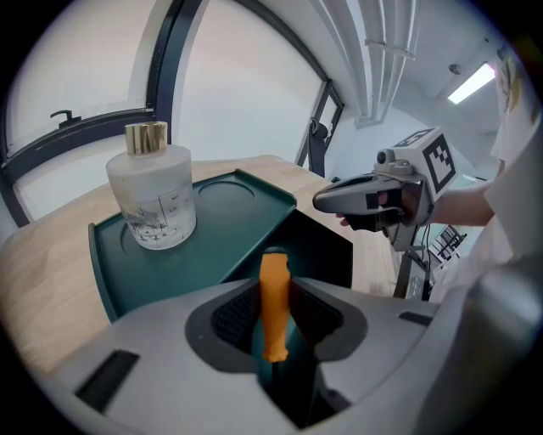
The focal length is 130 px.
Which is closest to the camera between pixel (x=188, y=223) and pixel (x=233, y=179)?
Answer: pixel (x=188, y=223)
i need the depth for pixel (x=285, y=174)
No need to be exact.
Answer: 21 inches
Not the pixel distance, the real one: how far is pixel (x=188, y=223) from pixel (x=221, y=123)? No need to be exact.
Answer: 35 inches
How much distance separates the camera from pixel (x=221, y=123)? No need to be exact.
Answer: 27 inches
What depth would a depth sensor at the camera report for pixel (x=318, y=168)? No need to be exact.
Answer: 40 inches
